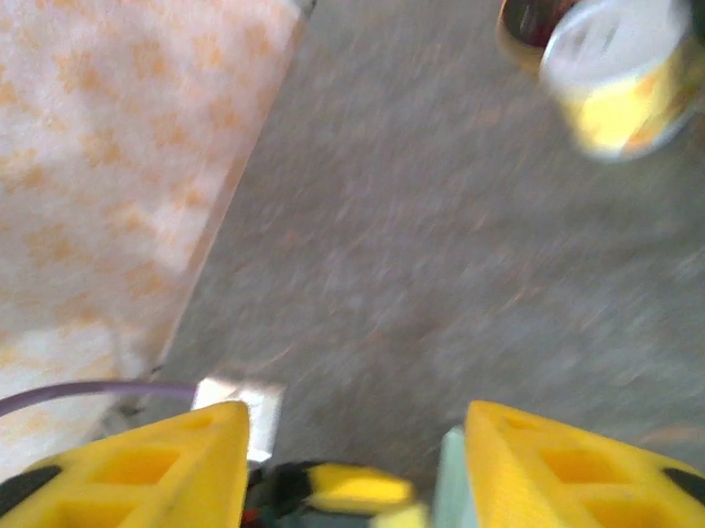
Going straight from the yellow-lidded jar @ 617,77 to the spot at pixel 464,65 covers 19.9 centimeters.
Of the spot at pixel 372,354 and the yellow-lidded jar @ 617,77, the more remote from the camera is the spot at pixel 372,354.
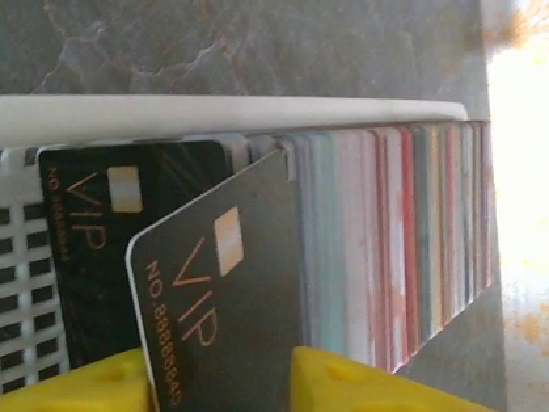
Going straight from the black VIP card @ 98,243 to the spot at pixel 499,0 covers 42.6 centimeters.
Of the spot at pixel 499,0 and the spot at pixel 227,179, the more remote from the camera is the spot at pixel 499,0.
